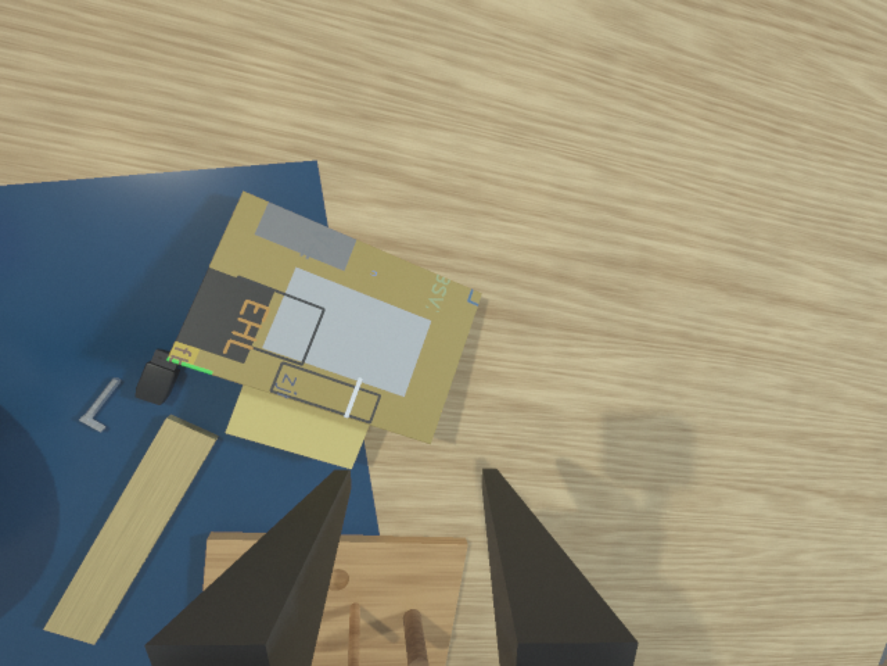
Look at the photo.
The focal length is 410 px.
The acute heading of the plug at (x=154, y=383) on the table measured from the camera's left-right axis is 64 deg.
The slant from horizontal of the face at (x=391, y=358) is 14 deg.
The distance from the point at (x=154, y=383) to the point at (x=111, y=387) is 1.0 inches.
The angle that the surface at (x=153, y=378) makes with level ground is 0 deg.
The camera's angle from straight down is 15 deg.
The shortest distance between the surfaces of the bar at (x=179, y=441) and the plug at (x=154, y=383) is 0.4 inches.
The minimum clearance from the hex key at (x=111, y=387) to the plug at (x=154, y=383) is 0.4 inches.
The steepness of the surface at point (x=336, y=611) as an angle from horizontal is 0 deg.
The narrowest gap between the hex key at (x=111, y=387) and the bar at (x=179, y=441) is 1.1 inches.
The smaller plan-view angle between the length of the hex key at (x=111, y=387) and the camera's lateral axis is 50 deg.
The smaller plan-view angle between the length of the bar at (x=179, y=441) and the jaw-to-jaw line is 57 deg.
